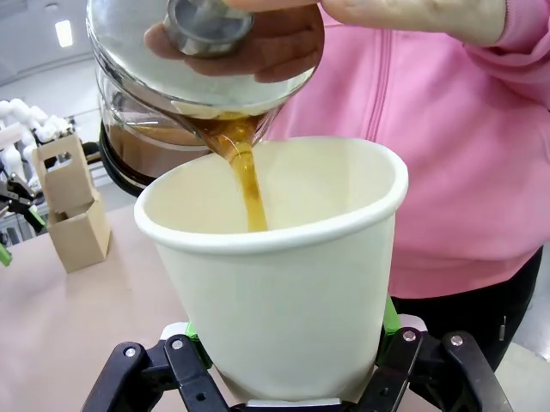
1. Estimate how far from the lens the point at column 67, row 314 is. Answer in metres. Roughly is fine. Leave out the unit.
0.35
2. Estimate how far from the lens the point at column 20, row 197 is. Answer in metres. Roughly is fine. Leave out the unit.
0.37
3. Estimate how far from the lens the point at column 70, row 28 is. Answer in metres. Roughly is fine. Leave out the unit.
3.00
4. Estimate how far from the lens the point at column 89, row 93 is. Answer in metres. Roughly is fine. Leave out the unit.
4.99
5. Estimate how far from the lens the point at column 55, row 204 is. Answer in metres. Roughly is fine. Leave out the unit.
0.49
